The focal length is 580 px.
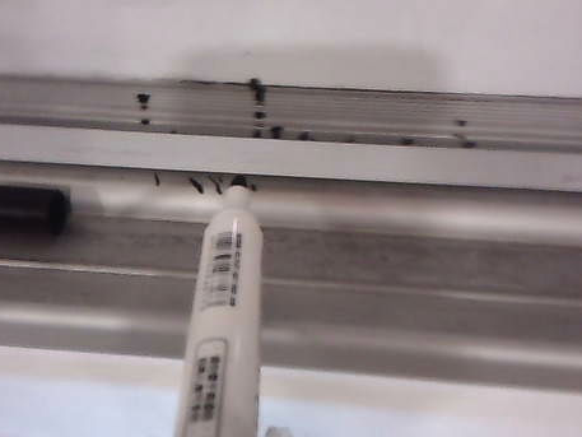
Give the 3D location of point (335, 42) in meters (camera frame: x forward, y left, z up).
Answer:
(0.171, -0.013, 0.051)

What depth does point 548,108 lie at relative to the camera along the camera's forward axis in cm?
18.1

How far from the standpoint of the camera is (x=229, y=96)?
18.3 cm

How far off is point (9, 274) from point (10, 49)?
70mm

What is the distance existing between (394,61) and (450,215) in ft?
0.173

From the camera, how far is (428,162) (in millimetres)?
192

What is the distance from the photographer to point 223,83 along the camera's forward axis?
0.182m

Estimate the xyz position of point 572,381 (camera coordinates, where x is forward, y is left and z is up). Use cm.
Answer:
(15.2, -7.2, -4.2)

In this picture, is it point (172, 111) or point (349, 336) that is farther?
point (172, 111)

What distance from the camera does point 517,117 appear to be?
0.182 m

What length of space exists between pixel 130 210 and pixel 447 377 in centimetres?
11.0

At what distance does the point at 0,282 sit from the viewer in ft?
0.534

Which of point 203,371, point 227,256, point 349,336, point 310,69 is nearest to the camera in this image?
point 203,371

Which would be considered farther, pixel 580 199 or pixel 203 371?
pixel 580 199

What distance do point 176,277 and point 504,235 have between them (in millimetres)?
104

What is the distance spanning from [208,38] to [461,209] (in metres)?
0.096

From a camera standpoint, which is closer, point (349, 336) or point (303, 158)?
point (349, 336)

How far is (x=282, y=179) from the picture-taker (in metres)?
0.194

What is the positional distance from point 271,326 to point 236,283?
0.125 ft

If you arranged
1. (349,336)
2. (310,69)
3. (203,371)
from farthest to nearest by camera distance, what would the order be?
1. (310,69)
2. (349,336)
3. (203,371)

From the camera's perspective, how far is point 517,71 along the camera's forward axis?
175mm

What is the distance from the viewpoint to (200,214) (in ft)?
0.620

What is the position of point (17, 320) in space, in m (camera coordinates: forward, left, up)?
(0.155, 0.075, -0.028)
